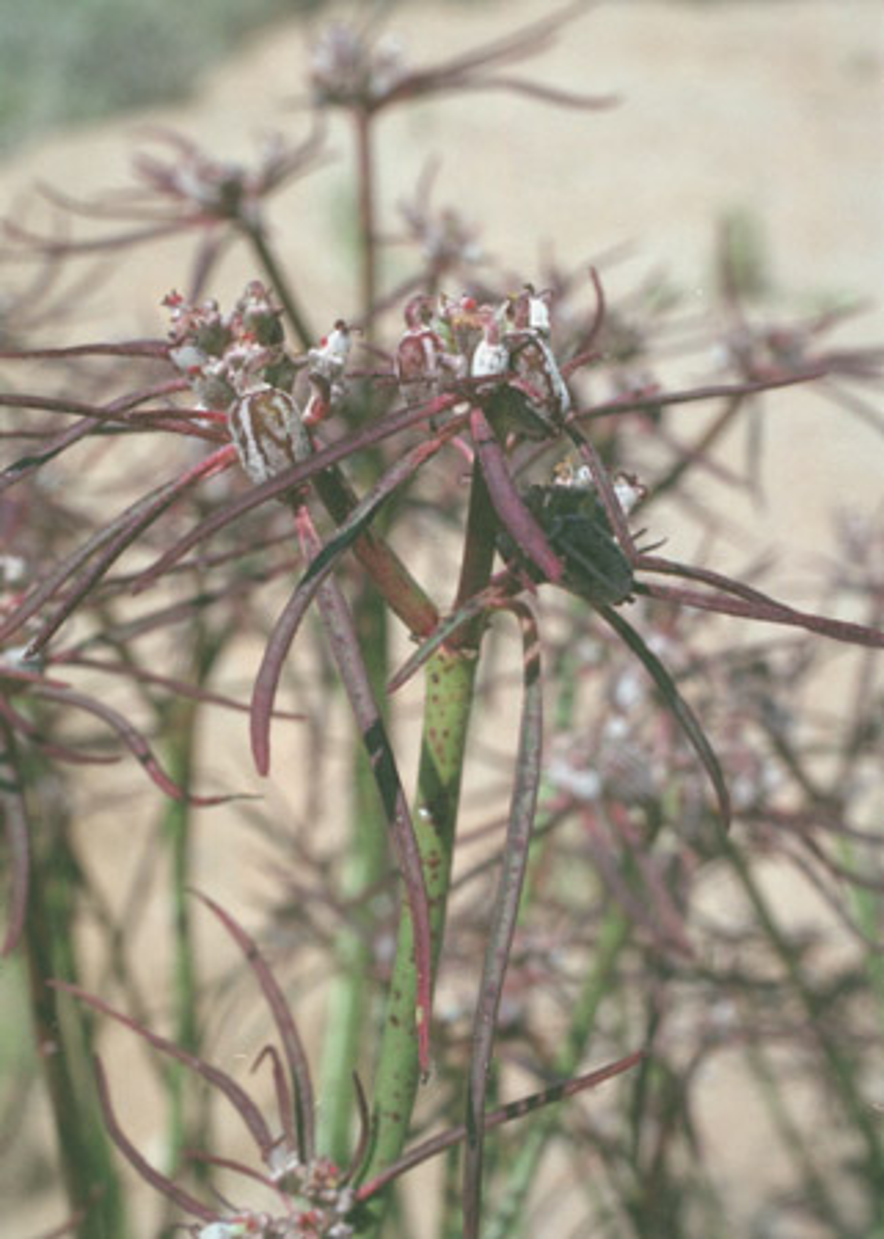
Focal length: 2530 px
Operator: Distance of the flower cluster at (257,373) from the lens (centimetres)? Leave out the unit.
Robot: 20.5
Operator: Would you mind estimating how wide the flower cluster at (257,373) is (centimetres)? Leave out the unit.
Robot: 1.5
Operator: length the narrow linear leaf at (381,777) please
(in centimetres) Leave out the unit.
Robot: 4.4
